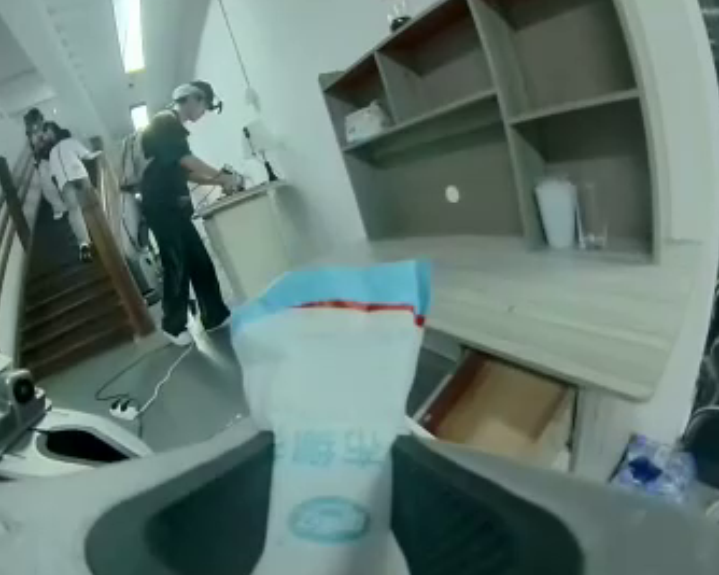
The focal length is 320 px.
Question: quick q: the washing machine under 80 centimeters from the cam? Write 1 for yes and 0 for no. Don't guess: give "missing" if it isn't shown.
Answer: missing

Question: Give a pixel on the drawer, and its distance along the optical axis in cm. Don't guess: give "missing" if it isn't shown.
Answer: column 502, row 405, 49 centimeters

